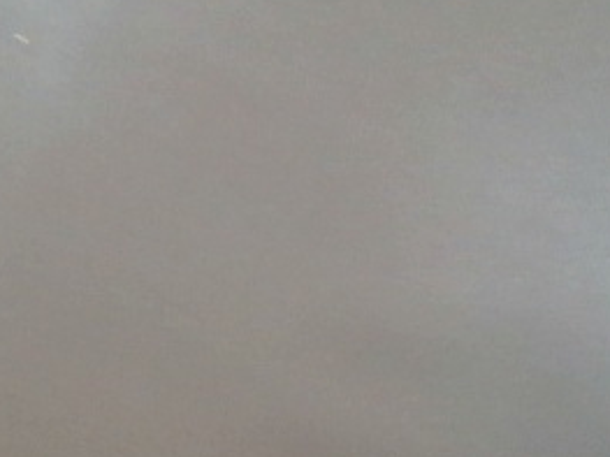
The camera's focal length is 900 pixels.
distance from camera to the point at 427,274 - 57.9 centimeters.
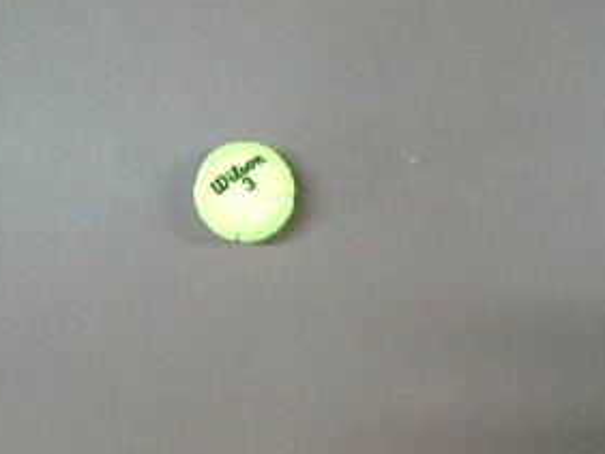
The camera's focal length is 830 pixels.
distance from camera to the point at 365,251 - 61.7 centimeters.
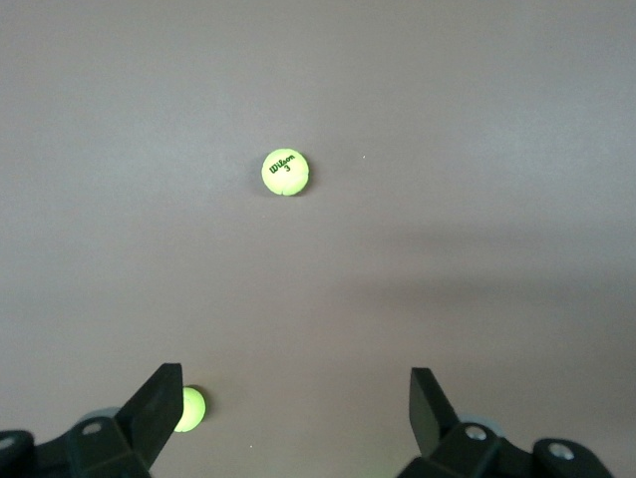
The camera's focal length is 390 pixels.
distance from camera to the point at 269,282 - 63.4 centimeters.
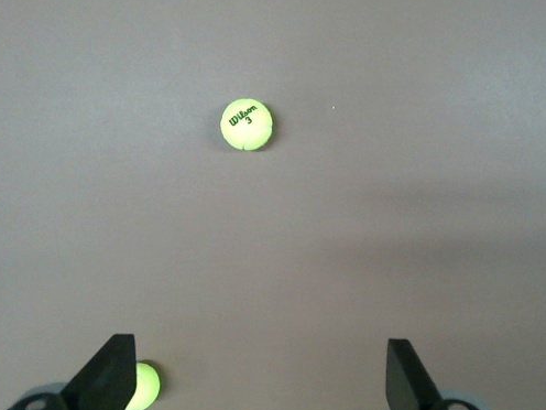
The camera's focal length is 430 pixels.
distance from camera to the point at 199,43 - 60.0 centimeters.
